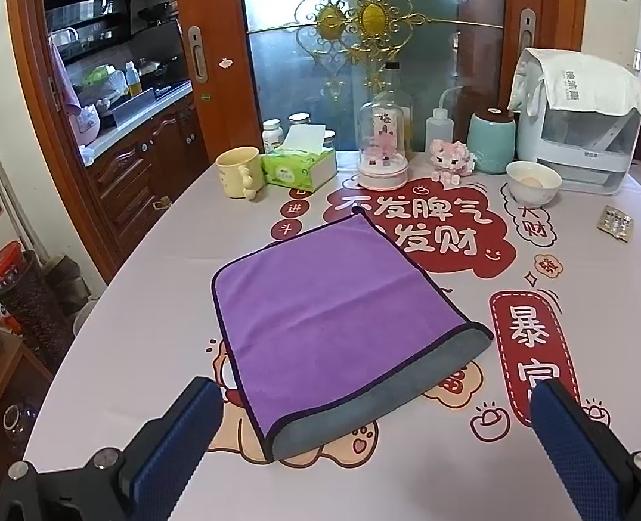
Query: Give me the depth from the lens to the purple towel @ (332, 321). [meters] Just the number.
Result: 0.476
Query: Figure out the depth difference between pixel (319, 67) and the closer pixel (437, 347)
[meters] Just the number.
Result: 0.420
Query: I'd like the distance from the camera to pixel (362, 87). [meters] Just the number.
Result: 0.837
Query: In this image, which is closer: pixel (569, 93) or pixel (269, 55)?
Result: pixel (569, 93)
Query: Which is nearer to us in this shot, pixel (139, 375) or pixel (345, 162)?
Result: pixel (139, 375)
